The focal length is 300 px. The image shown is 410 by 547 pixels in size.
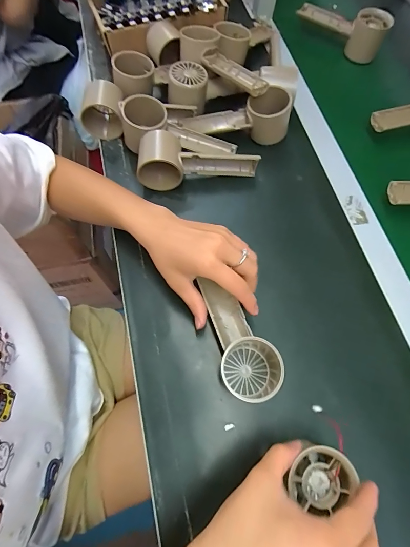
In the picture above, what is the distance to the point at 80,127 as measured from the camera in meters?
0.79

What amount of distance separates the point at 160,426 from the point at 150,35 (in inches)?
21.21

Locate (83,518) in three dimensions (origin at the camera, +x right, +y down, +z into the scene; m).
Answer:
(-0.154, 0.310, 0.374)

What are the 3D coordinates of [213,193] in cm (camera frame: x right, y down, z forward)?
(1.2, -11.1, 41.0)

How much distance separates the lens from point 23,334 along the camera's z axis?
0.880 feet

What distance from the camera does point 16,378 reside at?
0.851 feet

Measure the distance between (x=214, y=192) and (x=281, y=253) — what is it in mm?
126

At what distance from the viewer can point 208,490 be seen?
279 mm

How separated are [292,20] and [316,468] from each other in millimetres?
696

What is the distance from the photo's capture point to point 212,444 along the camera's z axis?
0.975 ft

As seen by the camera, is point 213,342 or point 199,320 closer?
point 199,320

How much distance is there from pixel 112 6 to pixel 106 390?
596 mm

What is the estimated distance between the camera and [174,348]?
334 millimetres

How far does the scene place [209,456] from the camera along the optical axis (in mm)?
292

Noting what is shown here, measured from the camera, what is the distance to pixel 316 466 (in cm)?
24.5

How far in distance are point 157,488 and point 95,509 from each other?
0.16 m

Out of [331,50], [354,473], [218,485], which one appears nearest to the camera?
[354,473]

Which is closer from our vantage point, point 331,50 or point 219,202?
point 219,202

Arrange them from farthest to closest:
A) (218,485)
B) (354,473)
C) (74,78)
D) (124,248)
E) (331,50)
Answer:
1. (74,78)
2. (331,50)
3. (124,248)
4. (218,485)
5. (354,473)

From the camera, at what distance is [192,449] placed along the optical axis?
29.6 centimetres

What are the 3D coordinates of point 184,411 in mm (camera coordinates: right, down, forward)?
(-21, 146, 313)

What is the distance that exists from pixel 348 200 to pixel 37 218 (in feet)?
1.34

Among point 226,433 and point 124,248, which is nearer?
point 226,433
